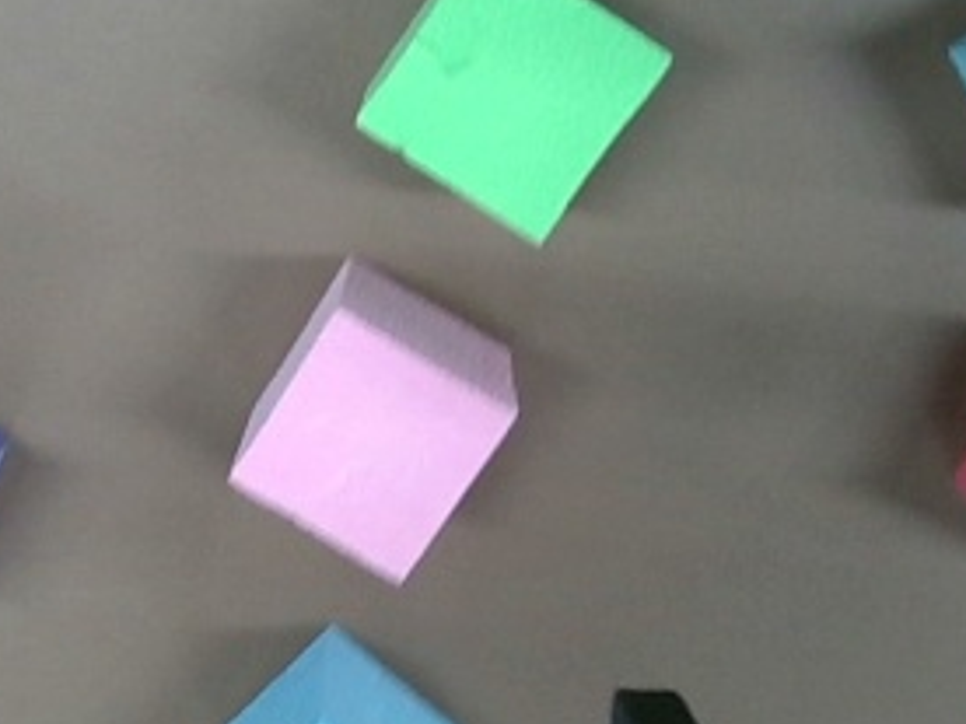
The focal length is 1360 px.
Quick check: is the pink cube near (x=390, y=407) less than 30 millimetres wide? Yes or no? No
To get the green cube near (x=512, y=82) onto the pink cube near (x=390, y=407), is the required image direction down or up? Down
